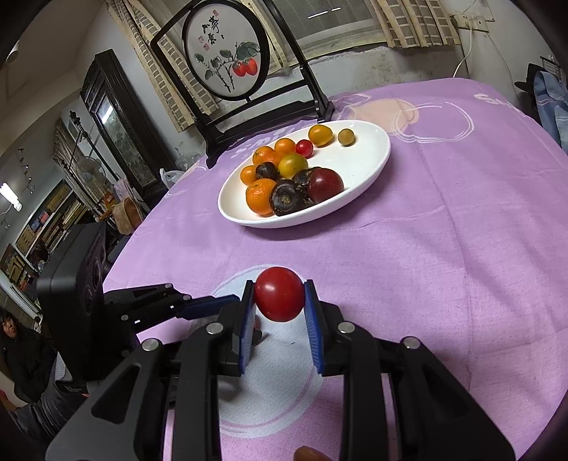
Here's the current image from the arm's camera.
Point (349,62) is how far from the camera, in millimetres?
about 758 mm
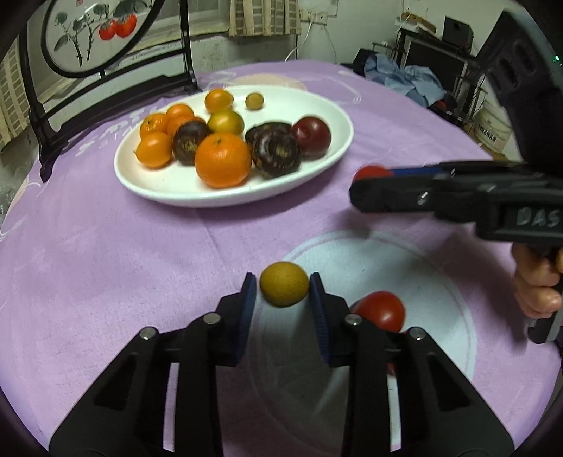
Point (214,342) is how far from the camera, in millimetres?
about 69 mm
